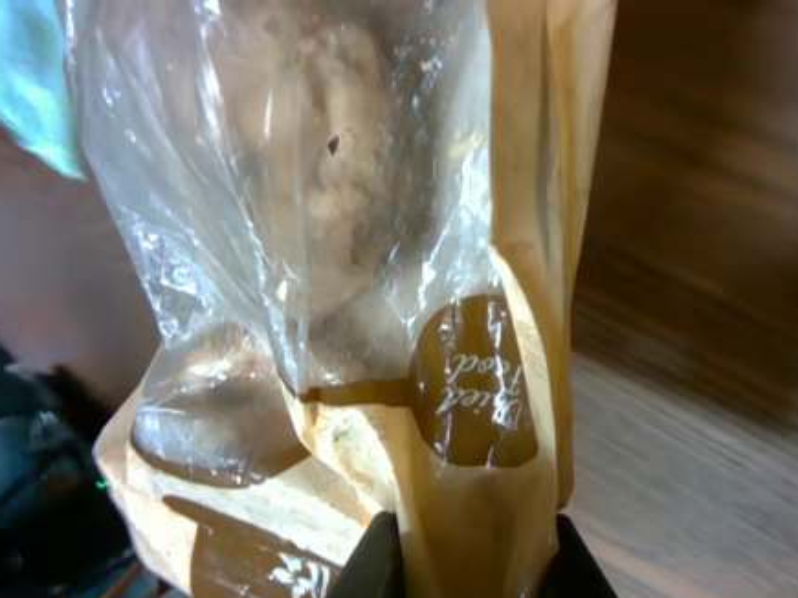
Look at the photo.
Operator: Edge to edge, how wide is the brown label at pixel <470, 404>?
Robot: about 0.7 in
